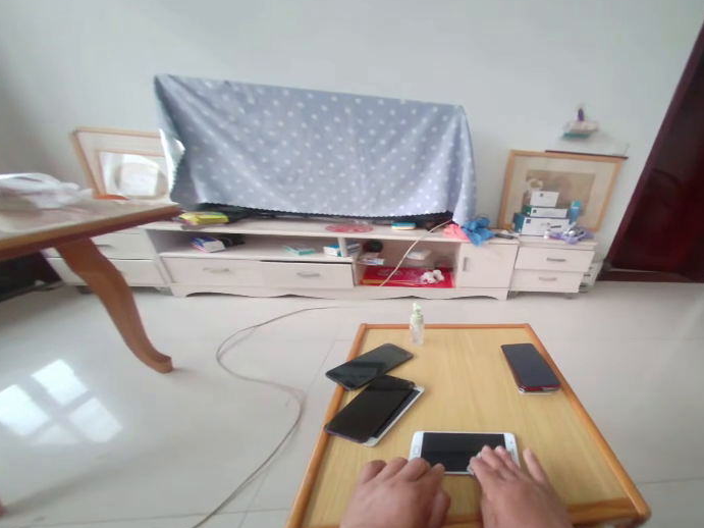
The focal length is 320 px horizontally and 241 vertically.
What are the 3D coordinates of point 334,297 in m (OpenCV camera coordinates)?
(-0.088, 0.261, 2.027)

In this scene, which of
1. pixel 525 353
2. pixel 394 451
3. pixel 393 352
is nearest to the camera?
pixel 394 451

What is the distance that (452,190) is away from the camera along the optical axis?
1694 millimetres

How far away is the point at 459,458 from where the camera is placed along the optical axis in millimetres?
468

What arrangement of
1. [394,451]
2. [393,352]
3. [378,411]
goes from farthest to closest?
[393,352] > [378,411] > [394,451]

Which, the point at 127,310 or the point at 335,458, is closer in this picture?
the point at 335,458

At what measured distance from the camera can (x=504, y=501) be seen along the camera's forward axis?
0.279 m

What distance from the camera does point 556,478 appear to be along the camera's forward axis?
0.338 meters

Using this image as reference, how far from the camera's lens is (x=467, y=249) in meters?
1.711

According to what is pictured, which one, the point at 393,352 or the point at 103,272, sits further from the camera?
the point at 103,272

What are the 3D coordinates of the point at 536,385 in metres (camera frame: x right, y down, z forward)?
(0.311, 0.282, 0.478)

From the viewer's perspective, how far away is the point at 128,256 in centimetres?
231.8

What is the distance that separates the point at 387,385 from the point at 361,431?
0.379 ft

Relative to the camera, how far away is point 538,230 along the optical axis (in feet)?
5.389

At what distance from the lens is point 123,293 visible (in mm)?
1356

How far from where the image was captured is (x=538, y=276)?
1714 mm

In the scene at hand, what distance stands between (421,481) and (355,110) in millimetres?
1819

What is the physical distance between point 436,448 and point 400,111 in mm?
1756

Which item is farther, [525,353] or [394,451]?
[525,353]

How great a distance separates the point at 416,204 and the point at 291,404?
1358 mm

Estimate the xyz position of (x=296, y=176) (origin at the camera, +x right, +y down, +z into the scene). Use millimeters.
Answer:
(-238, -573, 1935)

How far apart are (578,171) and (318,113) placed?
1427mm

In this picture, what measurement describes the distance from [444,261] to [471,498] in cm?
185.5
